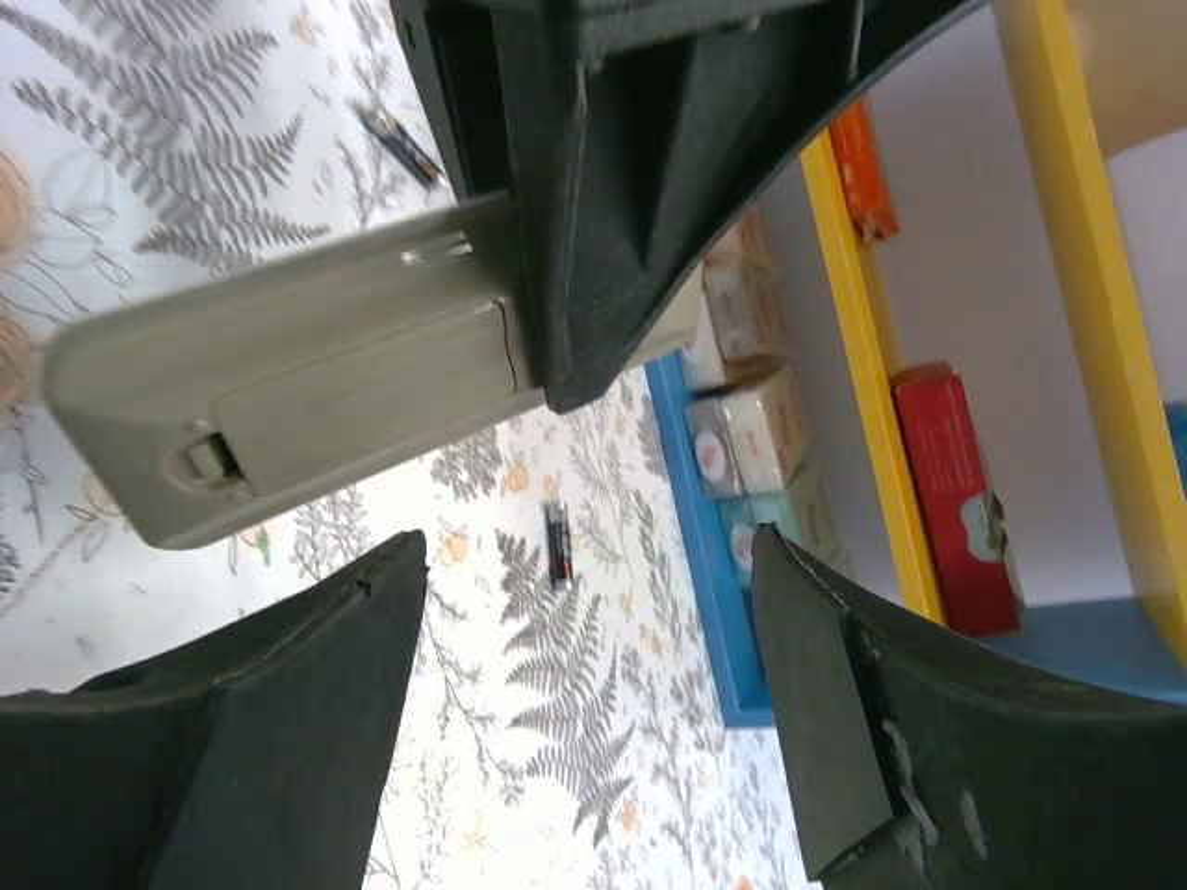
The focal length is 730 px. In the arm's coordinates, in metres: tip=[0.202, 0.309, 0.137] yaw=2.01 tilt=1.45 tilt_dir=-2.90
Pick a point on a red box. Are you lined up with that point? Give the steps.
Red box: at (961, 510)
Going straight down, the gripper lands at: (225, 620)
Gap right in the picture ≈ 0.390 m
Gap up in the picture ≈ 0.133 m
Picture right, in the arm's axes = (cos(yaw), sin(yaw)) = (cos(2.01), sin(2.01)) = (-0.425, 0.905)
Picture up, in the arm's axes = (-sin(yaw), cos(yaw)) = (-0.905, -0.425)
Move = gap right × picture right + gap up × picture up = 0.390 × (-0.425, 0.905) + 0.133 × (-0.905, -0.425) = (-0.286, 0.296) m
New position = tip + move = (0.202, 0.309) + (-0.286, 0.296) = (-0.084, 0.605) m
Length of the move = √((-0.286)² + 0.296²) = 0.412 m
Lined up (within 0.02 m)? 0.412 ≥ 0.02, so no
